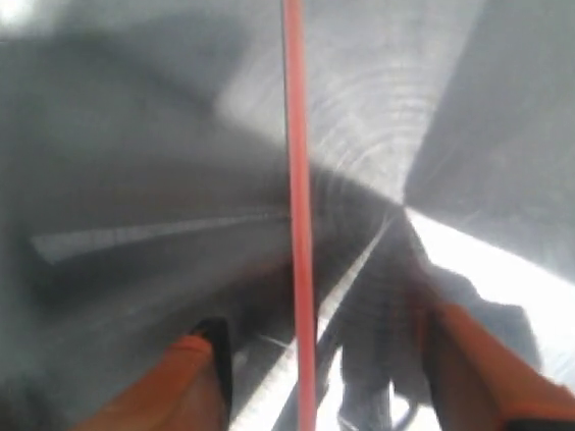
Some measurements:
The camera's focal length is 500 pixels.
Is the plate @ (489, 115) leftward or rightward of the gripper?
right
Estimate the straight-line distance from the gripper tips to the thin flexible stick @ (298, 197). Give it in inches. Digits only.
1.8
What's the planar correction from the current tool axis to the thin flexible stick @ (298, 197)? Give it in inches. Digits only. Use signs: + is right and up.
[-0.3, +1.2]
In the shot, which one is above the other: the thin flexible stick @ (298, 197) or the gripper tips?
the thin flexible stick @ (298, 197)
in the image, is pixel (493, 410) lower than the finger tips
yes
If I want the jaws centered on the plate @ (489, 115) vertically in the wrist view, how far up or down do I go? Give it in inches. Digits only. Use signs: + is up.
+2.0
